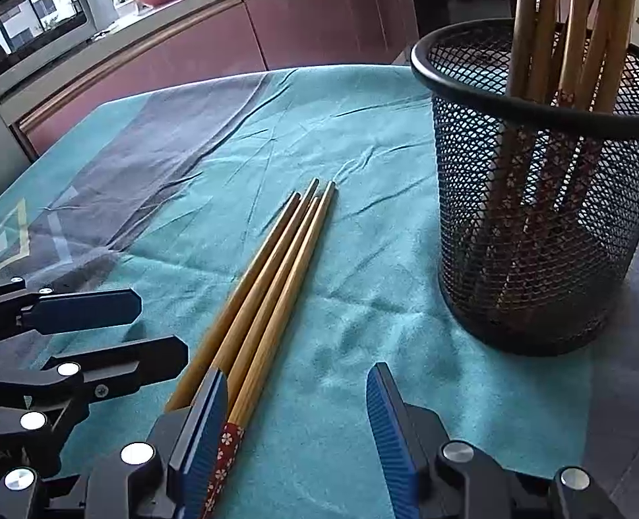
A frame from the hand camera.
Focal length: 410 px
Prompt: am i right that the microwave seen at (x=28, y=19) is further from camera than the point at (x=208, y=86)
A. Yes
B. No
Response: A.

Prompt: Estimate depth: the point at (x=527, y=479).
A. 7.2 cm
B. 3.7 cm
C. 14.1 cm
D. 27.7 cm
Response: A.

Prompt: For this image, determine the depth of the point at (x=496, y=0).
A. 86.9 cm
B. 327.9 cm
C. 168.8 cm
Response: C.

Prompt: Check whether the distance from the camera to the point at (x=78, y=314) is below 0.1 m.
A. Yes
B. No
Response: B.

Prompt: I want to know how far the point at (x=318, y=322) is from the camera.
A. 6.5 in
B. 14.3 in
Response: A.

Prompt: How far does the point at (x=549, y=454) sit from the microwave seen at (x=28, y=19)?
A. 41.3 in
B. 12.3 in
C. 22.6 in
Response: A.

